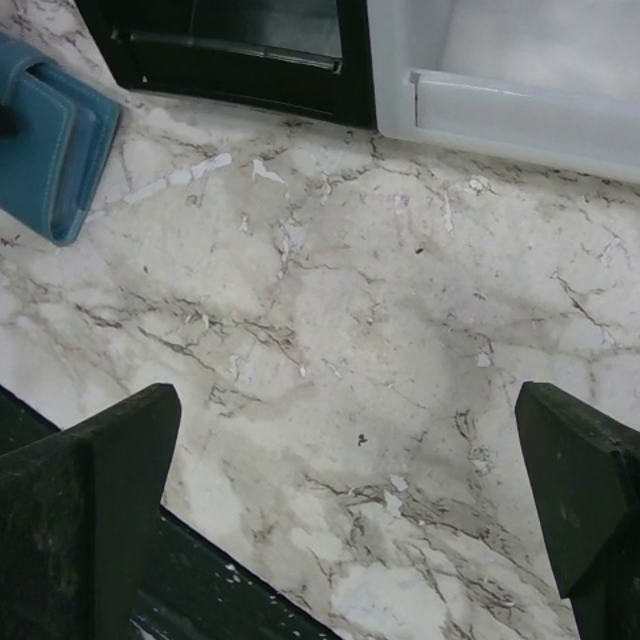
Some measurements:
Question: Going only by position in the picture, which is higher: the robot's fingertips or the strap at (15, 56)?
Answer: The strap at (15, 56)

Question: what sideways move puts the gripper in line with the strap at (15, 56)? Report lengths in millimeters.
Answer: 159 millimeters left

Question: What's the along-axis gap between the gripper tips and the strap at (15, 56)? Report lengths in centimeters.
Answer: About 18.7 centimeters

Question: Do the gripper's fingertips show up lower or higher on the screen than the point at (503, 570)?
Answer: Higher

